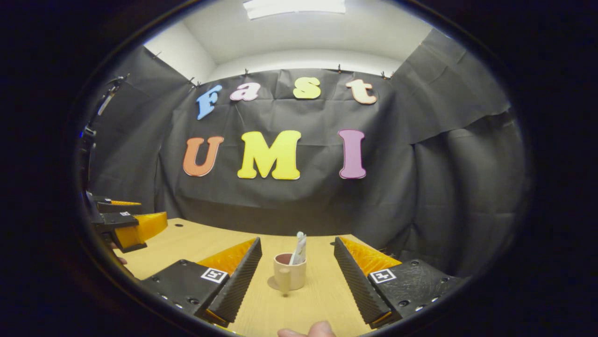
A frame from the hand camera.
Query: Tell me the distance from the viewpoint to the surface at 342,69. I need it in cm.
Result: Seen from the camera, the surface at 342,69 lies at a depth of 102.9 cm.
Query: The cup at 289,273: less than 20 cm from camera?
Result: No.
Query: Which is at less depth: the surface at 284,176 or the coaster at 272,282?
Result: Checking the surface at 284,176 against the coaster at 272,282, the one with less depth is the coaster at 272,282.
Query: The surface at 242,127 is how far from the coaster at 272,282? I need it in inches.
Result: The coaster at 272,282 and the surface at 242,127 are 38.0 in apart.
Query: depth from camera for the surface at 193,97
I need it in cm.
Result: The surface at 193,97 sits 104.8 cm from the camera.
